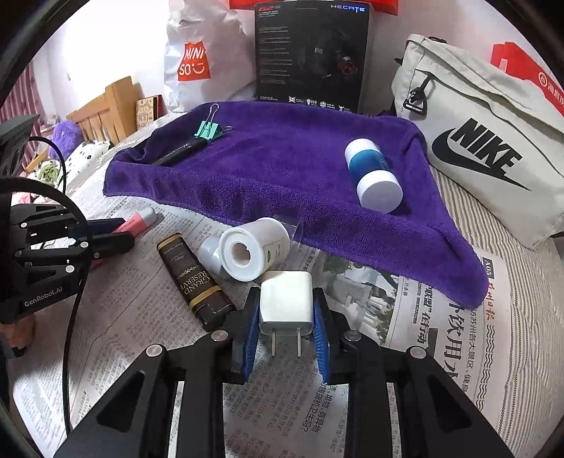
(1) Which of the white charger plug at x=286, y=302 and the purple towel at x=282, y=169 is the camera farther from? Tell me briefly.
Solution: The farther one is the purple towel.
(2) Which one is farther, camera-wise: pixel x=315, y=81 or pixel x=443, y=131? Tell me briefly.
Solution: That's pixel x=315, y=81.
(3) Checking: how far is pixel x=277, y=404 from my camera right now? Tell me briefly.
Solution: Its depth is about 8.5cm.
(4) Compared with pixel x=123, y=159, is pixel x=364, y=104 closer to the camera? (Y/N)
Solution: N
